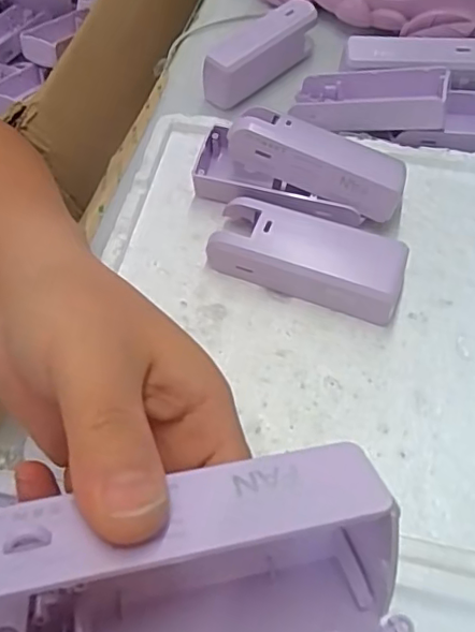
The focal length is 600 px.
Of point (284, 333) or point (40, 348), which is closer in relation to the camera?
point (40, 348)

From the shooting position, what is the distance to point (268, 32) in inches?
16.74

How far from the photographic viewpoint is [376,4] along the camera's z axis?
46.2cm

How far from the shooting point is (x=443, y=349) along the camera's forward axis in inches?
13.13

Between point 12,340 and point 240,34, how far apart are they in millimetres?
341

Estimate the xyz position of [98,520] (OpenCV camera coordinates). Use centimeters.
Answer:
(-3.0, 4.3, 13.7)

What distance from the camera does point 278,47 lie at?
43.4 cm

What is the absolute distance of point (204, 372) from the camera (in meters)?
0.192

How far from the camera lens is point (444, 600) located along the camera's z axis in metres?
0.272

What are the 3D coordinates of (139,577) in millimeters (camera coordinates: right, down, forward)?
(-27, 70, 176)

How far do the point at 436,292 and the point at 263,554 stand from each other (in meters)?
0.217

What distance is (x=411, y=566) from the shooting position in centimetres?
27.4

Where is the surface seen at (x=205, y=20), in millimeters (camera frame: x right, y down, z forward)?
(-28, -264, 500)

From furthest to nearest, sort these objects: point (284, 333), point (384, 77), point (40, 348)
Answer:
point (384, 77)
point (284, 333)
point (40, 348)

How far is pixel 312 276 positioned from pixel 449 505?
125mm

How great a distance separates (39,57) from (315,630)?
1.732ft

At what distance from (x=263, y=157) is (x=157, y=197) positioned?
77mm

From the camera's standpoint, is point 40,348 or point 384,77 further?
point 384,77

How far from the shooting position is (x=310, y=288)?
1.098 feet

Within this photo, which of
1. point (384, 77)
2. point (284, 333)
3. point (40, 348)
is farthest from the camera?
point (384, 77)

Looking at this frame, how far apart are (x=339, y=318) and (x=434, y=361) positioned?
54mm

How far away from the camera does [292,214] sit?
1.140ft
